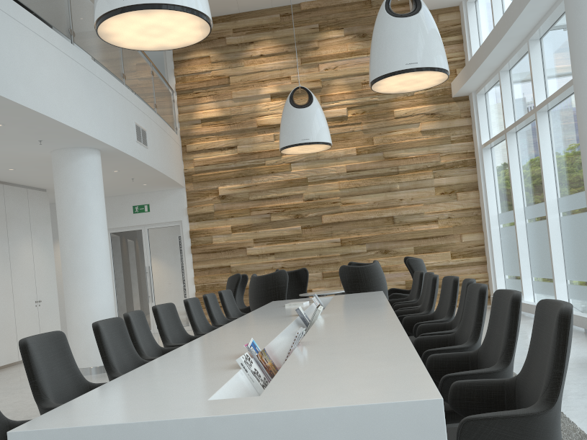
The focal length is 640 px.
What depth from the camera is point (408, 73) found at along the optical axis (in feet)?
22.1

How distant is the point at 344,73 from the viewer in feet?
44.4

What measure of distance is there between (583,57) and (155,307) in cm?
447

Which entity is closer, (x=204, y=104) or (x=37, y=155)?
(x=37, y=155)

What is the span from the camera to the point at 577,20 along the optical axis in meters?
5.88

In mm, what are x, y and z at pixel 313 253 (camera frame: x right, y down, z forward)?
(425, 716, 13435)

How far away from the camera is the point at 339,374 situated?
2.65 m

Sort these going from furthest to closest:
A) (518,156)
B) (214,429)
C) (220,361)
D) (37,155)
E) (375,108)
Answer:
(375,108), (518,156), (37,155), (220,361), (214,429)

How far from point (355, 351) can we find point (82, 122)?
5885 mm

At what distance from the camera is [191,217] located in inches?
546

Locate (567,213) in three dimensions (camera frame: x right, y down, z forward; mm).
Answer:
(3939, -92, 9140)

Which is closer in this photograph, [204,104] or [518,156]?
[518,156]

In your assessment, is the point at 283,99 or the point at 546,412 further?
the point at 283,99

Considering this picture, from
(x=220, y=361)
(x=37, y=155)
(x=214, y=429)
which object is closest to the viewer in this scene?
(x=214, y=429)

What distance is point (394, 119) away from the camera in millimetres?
13325

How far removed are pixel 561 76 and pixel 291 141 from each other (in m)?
4.07

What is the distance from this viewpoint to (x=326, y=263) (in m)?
13.4

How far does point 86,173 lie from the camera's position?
8.82 metres

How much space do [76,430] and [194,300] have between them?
4575mm

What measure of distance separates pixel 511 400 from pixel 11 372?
8.87 m

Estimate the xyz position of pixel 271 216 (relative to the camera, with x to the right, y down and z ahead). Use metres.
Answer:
(-0.47, -0.07, 13.59)

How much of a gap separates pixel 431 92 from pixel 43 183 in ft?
25.6

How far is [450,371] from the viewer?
11.7ft
